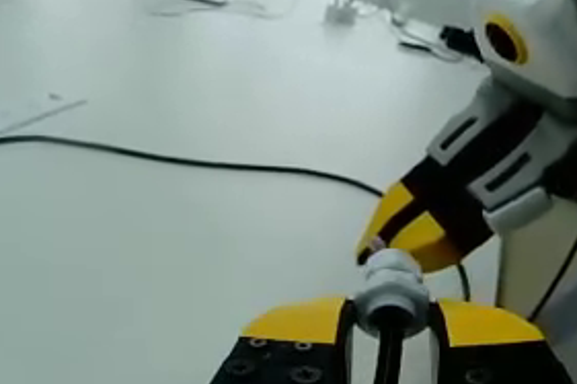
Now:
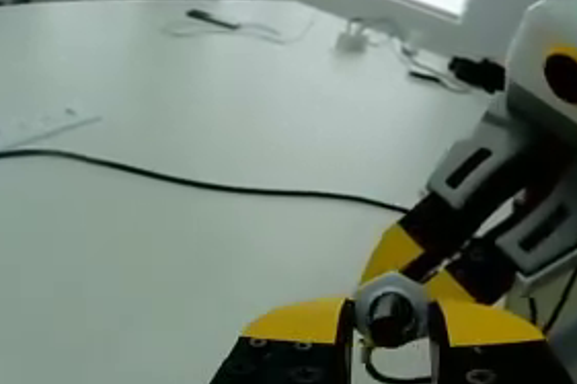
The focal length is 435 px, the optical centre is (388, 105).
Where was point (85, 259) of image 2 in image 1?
[73, 244]
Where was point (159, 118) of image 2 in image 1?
[146, 98]
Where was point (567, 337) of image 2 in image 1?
[565, 305]
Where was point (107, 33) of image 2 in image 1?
[94, 18]
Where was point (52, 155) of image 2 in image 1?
[38, 140]
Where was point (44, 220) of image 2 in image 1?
[32, 208]
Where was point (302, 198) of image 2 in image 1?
[292, 172]
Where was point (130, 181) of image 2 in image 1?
[117, 163]
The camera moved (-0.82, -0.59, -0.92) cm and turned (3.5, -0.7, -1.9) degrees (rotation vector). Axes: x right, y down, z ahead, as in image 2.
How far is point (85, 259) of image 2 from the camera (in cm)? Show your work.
Match in image 1: (73, 244)
Lens distortion: too large to triangulate
Depth ≈ 29.5 cm
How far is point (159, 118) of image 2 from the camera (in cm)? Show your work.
Match in image 1: (146, 98)
Lens distortion: too large to triangulate
Depth ≈ 57.9 cm
